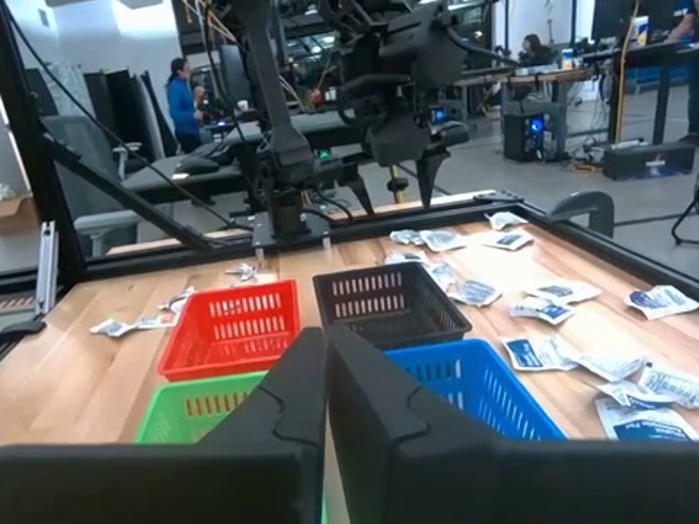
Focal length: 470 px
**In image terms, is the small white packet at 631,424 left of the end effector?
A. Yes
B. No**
B.

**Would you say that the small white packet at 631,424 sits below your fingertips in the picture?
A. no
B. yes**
B.

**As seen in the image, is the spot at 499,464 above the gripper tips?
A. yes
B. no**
B.

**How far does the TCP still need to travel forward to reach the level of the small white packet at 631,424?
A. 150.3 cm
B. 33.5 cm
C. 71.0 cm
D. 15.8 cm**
D.

